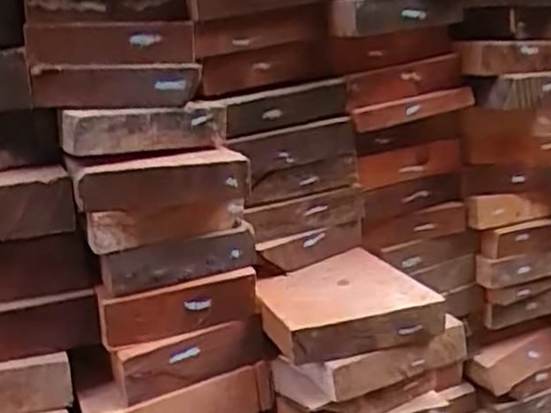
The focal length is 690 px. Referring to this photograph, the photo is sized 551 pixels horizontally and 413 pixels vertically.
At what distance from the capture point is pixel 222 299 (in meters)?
0.540

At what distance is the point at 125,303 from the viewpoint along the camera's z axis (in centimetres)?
50.4

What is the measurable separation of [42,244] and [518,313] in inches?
19.73

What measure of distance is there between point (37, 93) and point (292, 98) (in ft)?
0.649

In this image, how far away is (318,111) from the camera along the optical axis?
0.585 m

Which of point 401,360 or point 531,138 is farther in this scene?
point 531,138

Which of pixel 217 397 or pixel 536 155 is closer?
pixel 217 397

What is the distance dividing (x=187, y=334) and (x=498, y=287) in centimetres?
34.7

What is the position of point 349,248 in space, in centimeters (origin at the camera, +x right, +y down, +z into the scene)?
(6.8, 3.9, 63.1)

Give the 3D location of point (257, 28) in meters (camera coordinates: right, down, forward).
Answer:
(-0.014, -0.143, 0.552)

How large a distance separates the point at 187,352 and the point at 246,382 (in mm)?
61

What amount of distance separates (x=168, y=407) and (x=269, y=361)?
0.093 meters

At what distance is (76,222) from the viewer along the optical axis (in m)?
0.501

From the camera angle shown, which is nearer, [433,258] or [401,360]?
[401,360]

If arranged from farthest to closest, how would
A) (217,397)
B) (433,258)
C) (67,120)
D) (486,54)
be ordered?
(433,258) > (486,54) > (217,397) > (67,120)

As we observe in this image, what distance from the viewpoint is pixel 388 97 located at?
0.603 meters

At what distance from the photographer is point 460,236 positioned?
2.273 ft

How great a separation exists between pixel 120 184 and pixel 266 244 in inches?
5.98

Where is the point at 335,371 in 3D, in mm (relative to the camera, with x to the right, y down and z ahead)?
(44, 123, 510)

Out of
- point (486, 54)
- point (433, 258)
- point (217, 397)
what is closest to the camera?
point (217, 397)

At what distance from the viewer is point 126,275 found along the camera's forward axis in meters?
0.506

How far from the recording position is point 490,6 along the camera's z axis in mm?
613

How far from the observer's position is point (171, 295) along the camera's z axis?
1.715 feet
